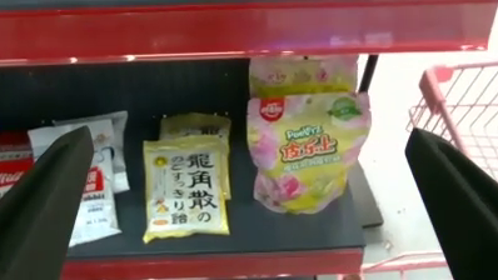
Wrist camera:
Would the yellow packet at pixel (185, 204) go between two walls 7 centimeters apart?
no
I want to know how far the yellow packet at pixel (185, 204) is from the camera. [cm] Leave out the unit.
65.8
